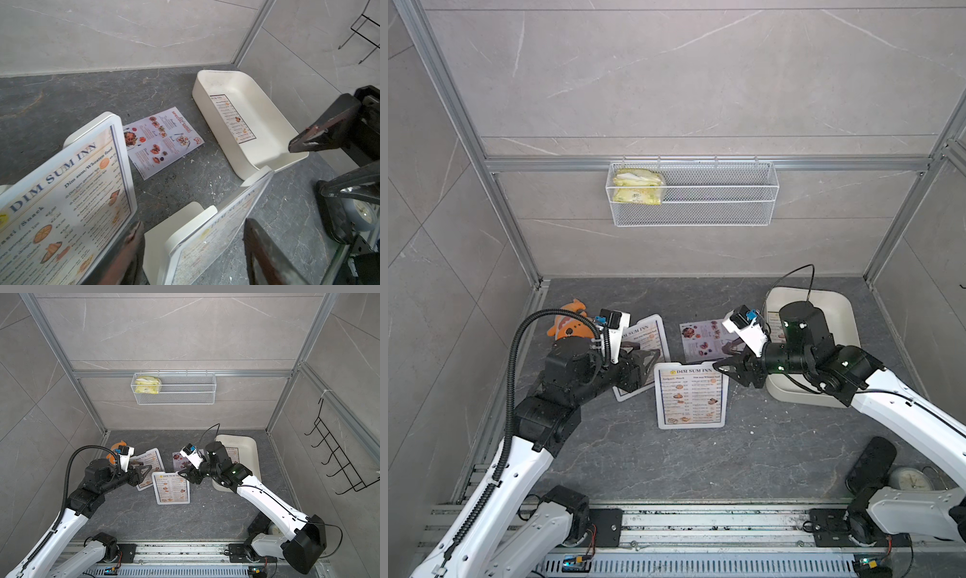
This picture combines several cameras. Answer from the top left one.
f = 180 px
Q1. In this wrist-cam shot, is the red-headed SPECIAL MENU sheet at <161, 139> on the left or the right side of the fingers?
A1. left

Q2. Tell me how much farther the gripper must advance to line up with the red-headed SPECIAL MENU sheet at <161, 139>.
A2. 34.4 centimeters

